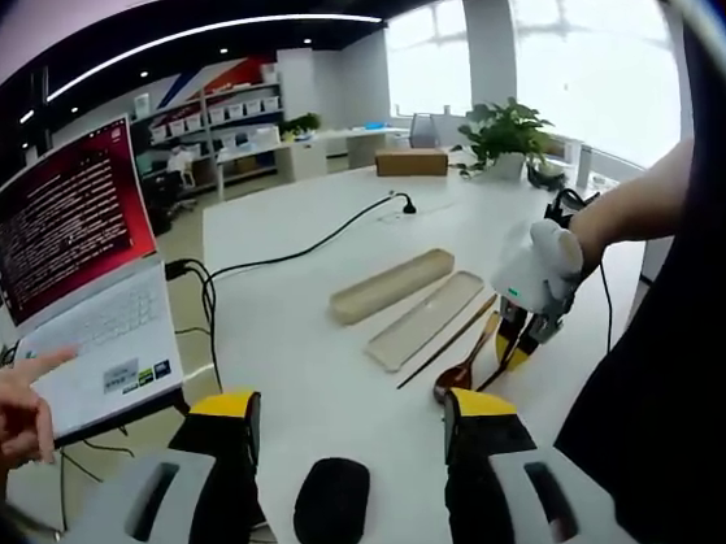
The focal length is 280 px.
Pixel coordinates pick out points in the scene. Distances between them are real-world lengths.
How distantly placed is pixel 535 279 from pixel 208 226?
0.913m

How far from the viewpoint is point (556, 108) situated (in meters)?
1.756

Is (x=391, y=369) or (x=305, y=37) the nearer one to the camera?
(x=391, y=369)

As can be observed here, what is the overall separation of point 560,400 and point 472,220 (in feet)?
1.568

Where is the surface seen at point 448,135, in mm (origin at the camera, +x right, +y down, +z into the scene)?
(971, -1546, 2767)

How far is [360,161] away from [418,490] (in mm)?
3488

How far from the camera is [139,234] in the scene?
30.9cm

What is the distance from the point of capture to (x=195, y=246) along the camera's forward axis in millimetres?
2405

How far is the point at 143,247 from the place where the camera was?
314 millimetres

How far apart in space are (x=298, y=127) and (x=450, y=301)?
3.260 meters

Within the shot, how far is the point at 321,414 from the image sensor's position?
0.904 feet

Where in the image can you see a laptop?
[79,304]

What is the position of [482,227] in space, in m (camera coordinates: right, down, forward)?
(0.273, -0.100, 0.586)

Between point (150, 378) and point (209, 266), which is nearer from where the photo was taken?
point (150, 378)

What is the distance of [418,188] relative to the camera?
84.5 cm

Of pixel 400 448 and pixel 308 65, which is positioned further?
pixel 308 65

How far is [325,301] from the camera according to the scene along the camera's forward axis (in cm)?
43.7

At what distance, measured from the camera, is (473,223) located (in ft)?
1.998
